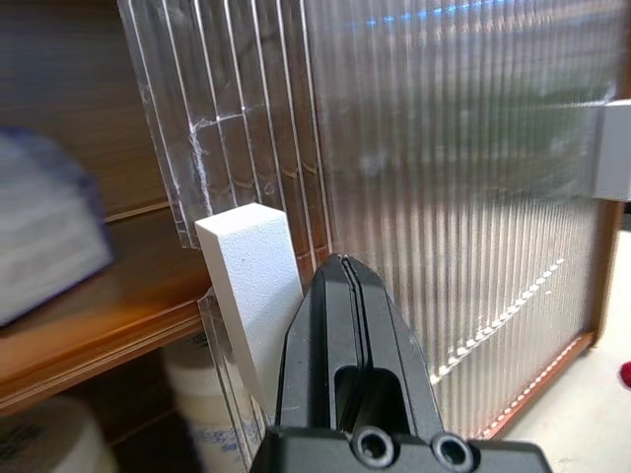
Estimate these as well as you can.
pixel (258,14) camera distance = 9.7 centimeters
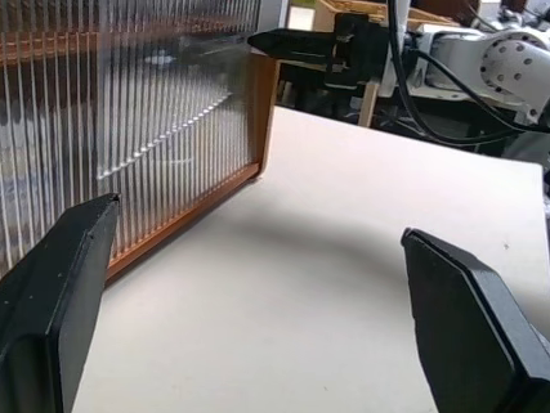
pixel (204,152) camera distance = 39.4 centimeters
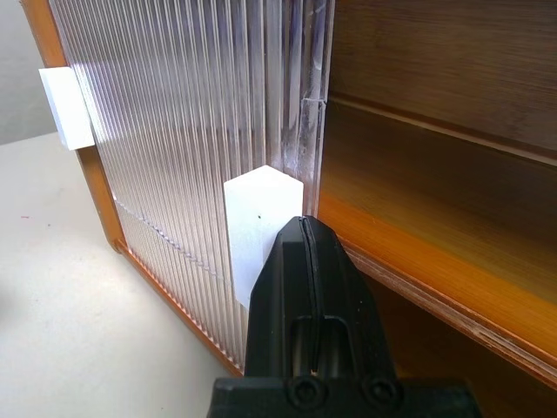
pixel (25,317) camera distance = 28.1 centimeters
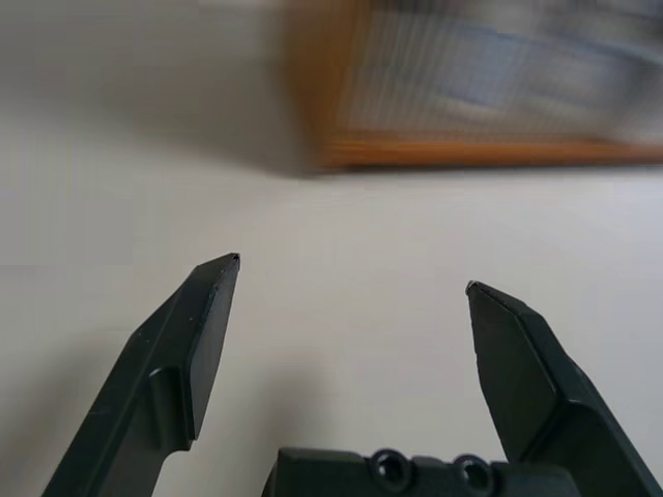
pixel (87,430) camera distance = 5.8 centimeters
